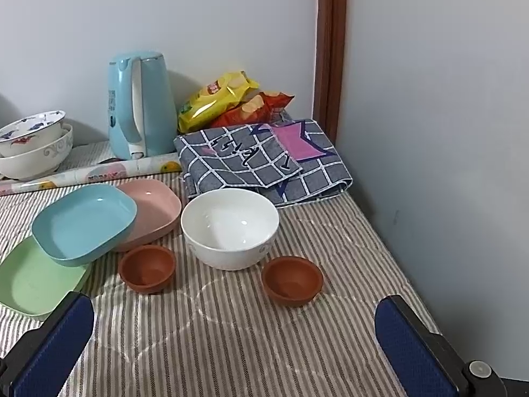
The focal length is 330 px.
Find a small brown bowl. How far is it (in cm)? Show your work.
Pixel: (146, 267)
Edge pixels: (118, 269), (175, 269)
Size in the image = 175 - 118 = 57 px
Actual size ~ 7.1 cm
Depth = focal length * actual size / size in the image = 330 * 7.1 / 57 = 41.1 cm
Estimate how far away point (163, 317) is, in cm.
36.1
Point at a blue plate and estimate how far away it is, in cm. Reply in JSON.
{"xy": [92, 218], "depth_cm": 44.1}
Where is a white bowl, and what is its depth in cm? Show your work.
Pixel: (229, 228)
Edge pixels: (182, 229), (277, 229)
Size in the image = 277 - 182 = 95 px
Actual size ~ 11.9 cm
Depth = focal length * actual size / size in the image = 330 * 11.9 / 95 = 41.3 cm
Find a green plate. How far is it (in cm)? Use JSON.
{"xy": [29, 281], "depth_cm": 38.8}
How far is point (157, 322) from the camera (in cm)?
35.2
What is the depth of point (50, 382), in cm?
7.2
